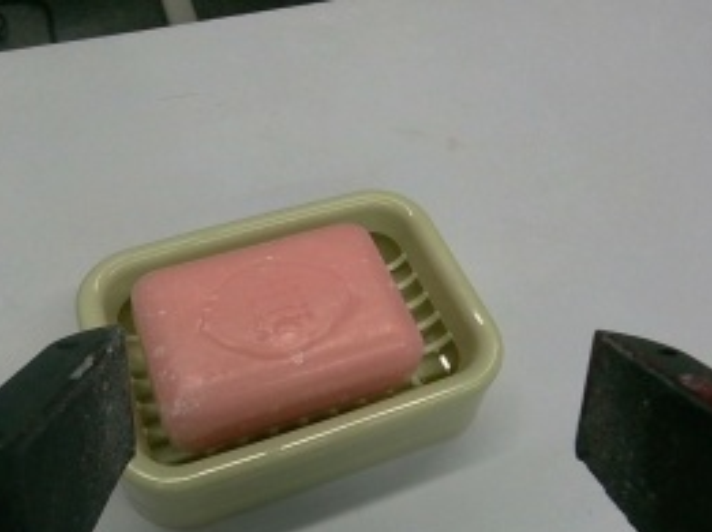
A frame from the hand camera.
[request] Grasp planning: width of the pink soap bar at (279,331)? Reply in plain English.
[reply] It's about 7.4 cm across.
[request] What depth does the camera see the pink soap bar at (279,331) at? Reply in plain English.
[reply] It's about 16.6 cm away.
